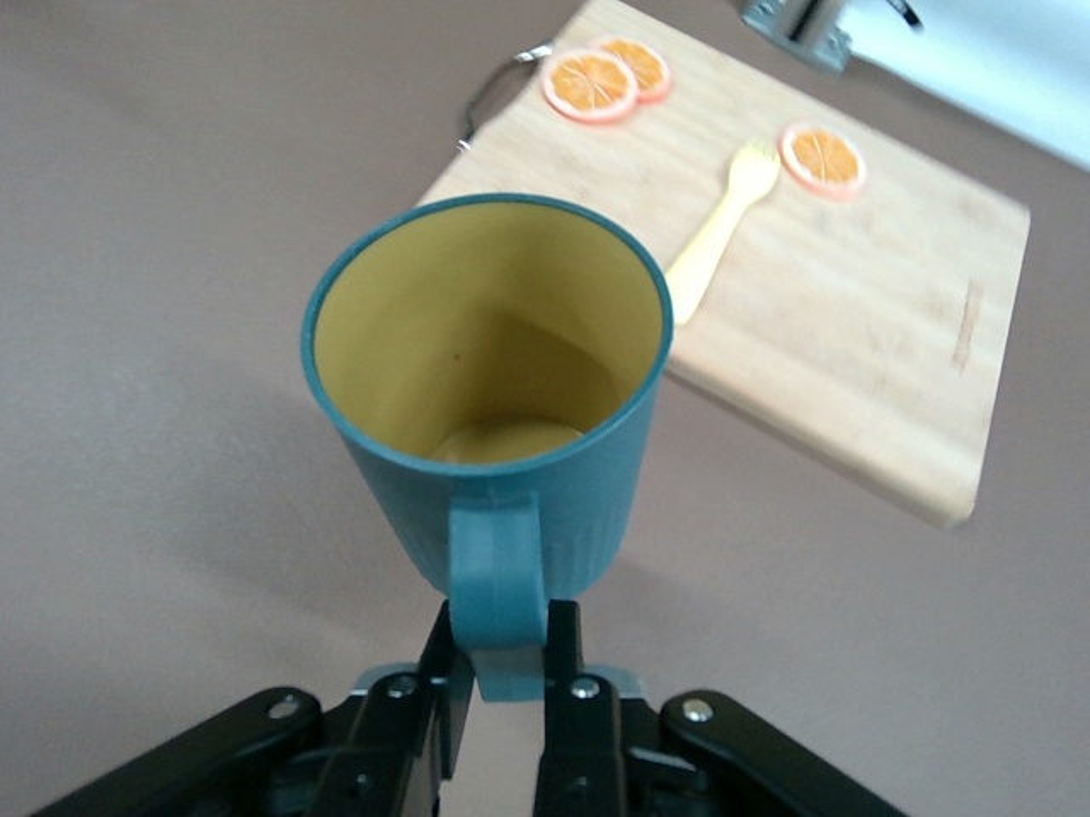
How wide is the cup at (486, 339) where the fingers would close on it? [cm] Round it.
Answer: Approx. 7 centimeters
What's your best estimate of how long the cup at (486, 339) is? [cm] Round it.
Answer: Approx. 10 centimeters
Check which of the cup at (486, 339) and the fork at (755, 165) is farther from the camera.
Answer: The fork
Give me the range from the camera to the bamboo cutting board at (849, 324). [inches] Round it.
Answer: Approx. 14 inches
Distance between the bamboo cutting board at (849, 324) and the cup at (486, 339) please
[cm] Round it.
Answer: Approx. 26 centimeters
